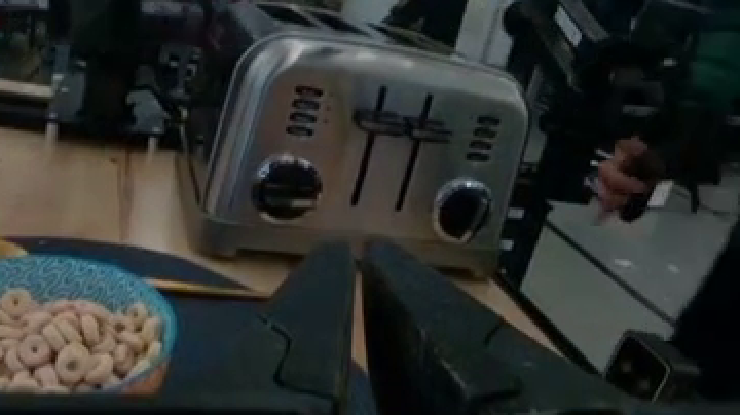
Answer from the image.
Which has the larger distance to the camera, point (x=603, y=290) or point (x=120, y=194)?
It would be point (x=603, y=290).
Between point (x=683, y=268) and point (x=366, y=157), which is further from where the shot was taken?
Looks like point (x=683, y=268).
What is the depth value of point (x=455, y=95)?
53.6 cm, roughly.
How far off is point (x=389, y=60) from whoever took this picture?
Somewhere near 51.5 cm.
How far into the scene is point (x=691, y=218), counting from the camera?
Roughly 441.2 cm from the viewpoint.
